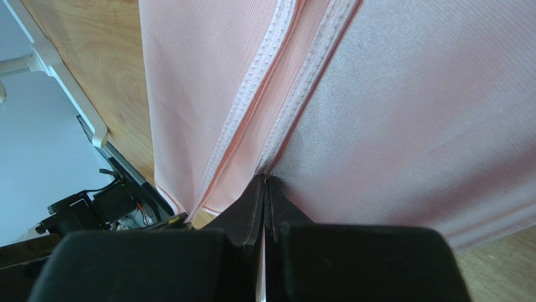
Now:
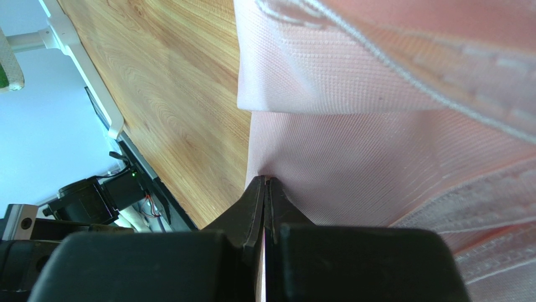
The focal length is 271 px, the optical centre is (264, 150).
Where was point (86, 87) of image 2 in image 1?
[77, 114]
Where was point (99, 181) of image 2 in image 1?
[89, 195]
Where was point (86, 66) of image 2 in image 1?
[69, 83]
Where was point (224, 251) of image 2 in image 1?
on the gripper
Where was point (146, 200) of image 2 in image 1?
[138, 211]
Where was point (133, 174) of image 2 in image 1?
[122, 185]
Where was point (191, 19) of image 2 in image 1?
out of view
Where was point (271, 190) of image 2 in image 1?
on the gripper
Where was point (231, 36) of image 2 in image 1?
out of view
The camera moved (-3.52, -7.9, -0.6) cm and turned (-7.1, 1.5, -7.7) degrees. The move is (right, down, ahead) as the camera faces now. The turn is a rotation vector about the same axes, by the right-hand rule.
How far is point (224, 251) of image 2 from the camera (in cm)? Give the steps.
Same point in image 1: it moves with the camera, so can't triangulate
Estimated depth ~ 3.6 cm
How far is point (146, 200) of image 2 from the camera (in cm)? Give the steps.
Same point in image 1: (138, 211)
Lens distortion: small
Corrected for the turn = (138, 211) rotated by (7.1, -1.5, 7.7) degrees = (127, 159)
Parallax in y = 159 - 200 = -41 px
Pixels from centre = 159 - 150 = 9 px
Depth = (focal length * move down - pixels from centre * move ahead) / parallax = (271 * (-7.9) - 9 * (-0.6)) / (-41) = (-2140.9 - (-5.4)) / (-41) = -2135.5 / (-41) = 52.1 cm
